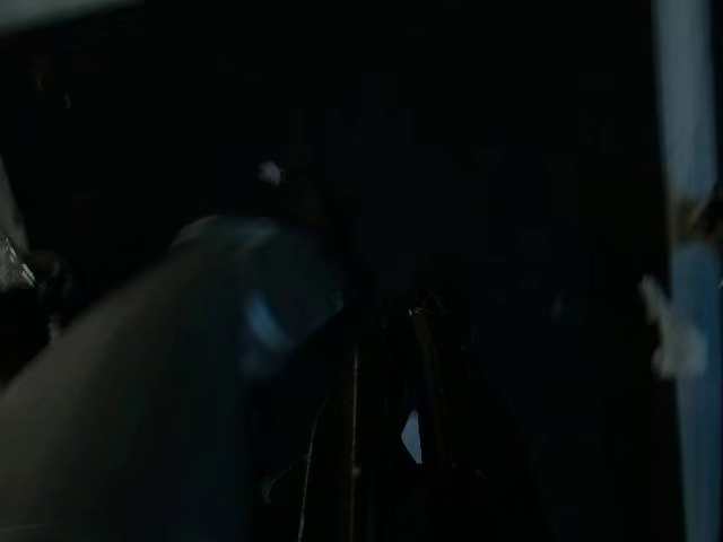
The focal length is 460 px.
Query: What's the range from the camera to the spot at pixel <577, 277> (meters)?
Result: 0.573 m
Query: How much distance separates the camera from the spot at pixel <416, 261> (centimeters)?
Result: 59.6 cm
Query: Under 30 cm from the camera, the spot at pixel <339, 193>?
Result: No
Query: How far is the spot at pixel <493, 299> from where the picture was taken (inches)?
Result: 23.3 in
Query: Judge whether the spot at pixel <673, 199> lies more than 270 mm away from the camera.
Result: Yes
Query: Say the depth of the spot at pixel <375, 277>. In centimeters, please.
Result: 60.3 cm
